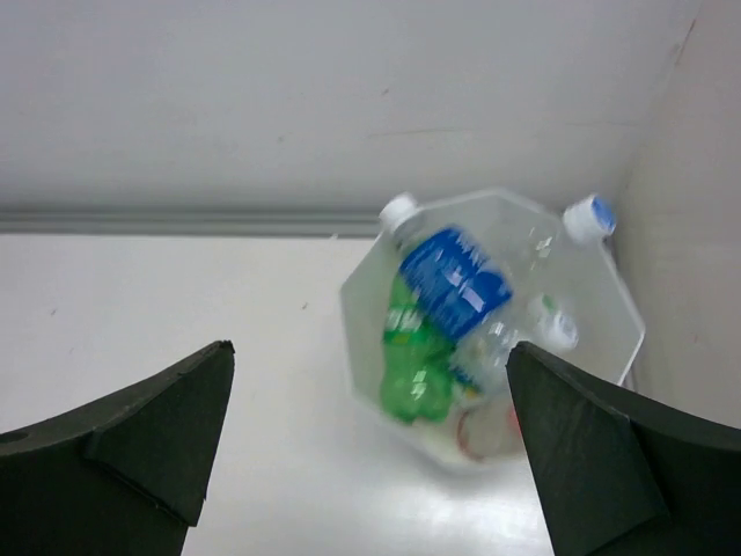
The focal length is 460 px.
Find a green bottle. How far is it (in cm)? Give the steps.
Pixel: (411, 363)
Endpoints: (385, 347), (452, 350)
Apparent span = √((452 − 385)² + (350 − 347)²) = 67 px
Real span ≈ 5.3 cm
Distance from the camera = focal length × real span / apparent span = 460 × 5.3 / 67 = 36.4 cm
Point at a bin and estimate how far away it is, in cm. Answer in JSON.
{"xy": [350, 314], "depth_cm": 36.2}
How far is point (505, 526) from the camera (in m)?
0.512
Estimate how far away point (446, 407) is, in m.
0.345
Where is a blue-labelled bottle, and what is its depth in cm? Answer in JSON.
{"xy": [454, 279], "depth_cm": 32.2}
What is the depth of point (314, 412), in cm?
60.3
